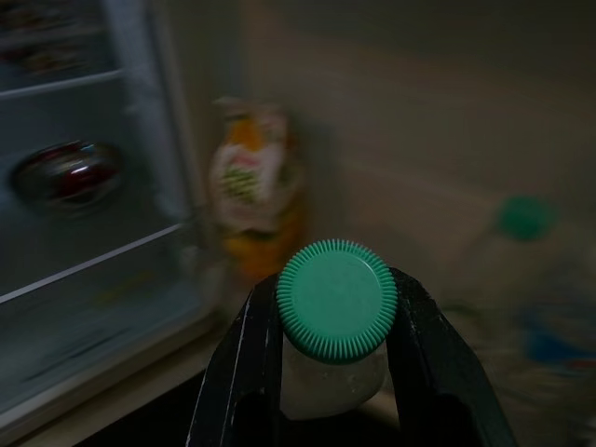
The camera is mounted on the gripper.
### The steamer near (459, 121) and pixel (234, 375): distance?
The camera can't see the steamer from here.

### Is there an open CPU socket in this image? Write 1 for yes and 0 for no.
0

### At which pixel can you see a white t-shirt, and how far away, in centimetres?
I'd need a view that shows the white t-shirt, and this one doesn't.

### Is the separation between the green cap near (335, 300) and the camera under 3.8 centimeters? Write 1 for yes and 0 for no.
0

